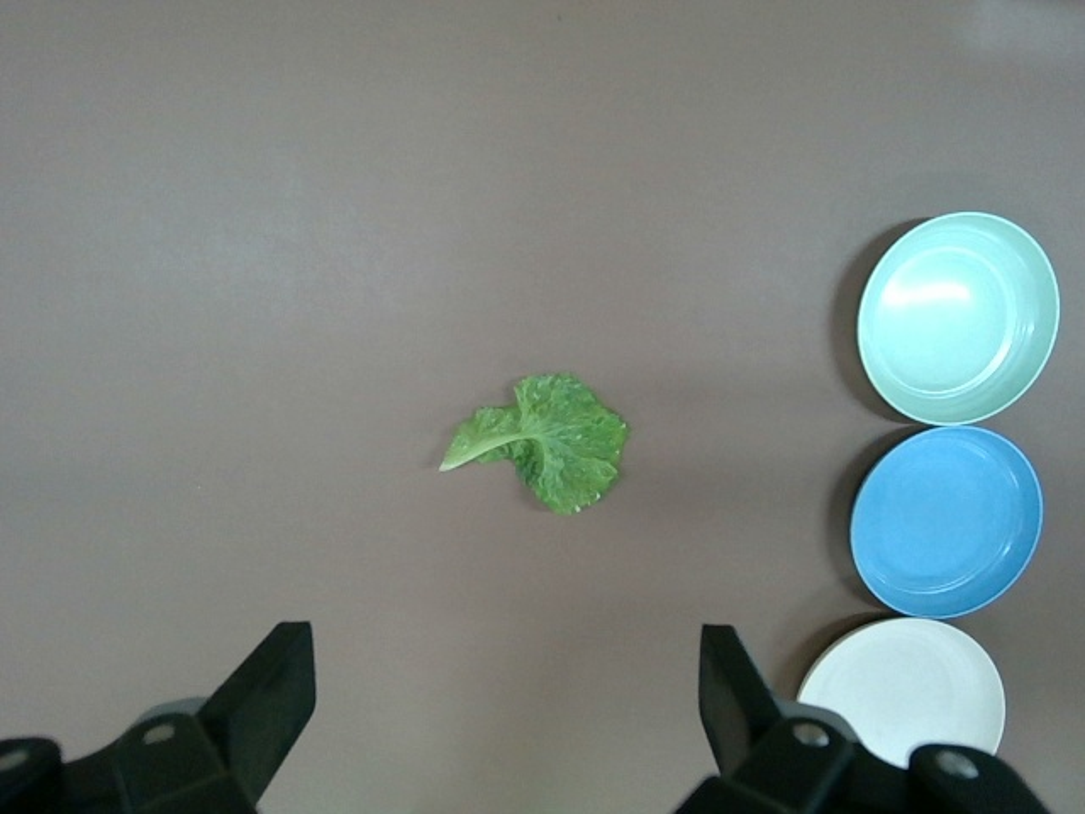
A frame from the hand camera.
breadth of the blue plate located at column 946, row 518 (metres): 0.197
the mint green plate located at column 958, row 306 depth (from camera) (metres): 0.626
